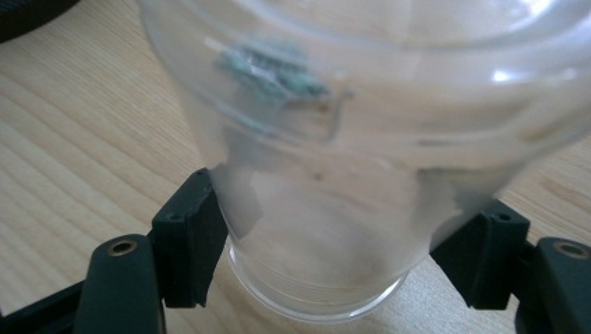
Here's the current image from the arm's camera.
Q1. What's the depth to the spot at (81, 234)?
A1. It's 13.7 cm away.

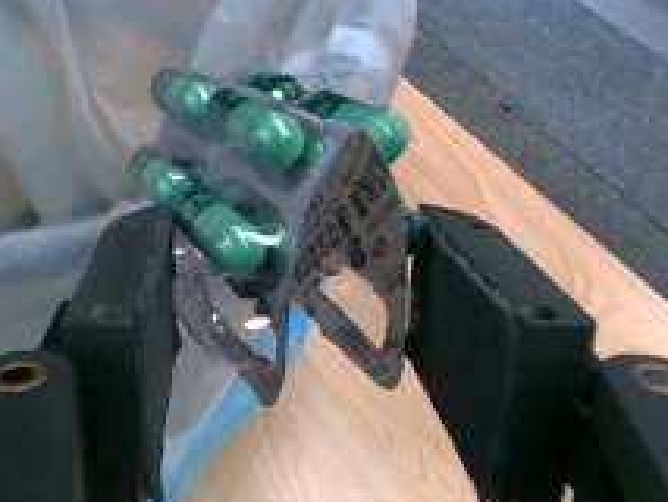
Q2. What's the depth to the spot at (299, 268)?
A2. It's 10.2 cm away.

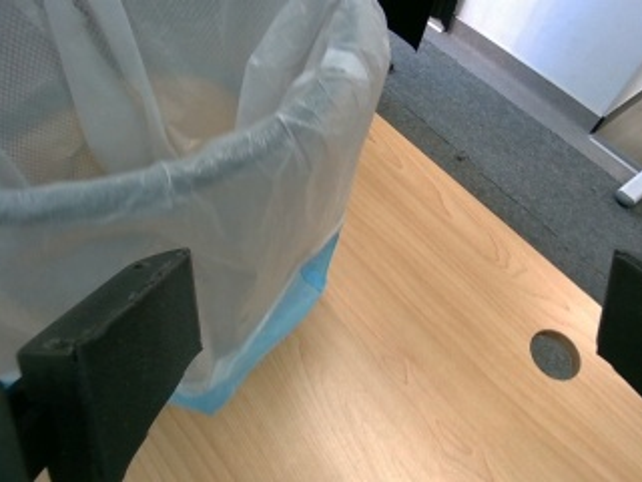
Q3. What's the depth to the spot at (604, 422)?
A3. It's 36.2 cm away.

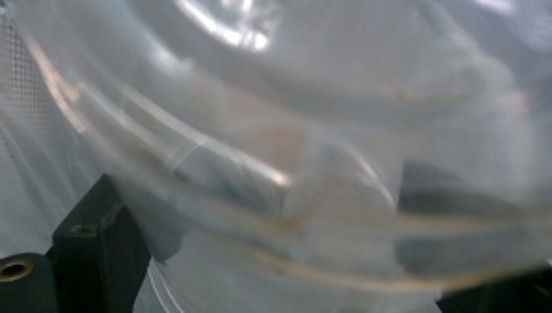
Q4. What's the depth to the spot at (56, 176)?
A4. It's 21.9 cm away.

